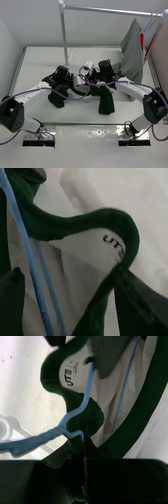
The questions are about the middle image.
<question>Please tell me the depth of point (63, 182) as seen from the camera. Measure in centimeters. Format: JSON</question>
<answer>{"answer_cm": 31.5}</answer>
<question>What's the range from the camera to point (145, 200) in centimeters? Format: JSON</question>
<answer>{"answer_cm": 31.3}</answer>
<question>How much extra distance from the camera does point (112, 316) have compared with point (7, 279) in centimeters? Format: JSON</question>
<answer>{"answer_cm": 16.7}</answer>
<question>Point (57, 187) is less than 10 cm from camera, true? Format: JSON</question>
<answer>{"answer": false}</answer>
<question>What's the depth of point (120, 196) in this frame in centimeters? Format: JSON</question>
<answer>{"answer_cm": 31.2}</answer>
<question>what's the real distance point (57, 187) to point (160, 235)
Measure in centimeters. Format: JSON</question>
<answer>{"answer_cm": 11.9}</answer>
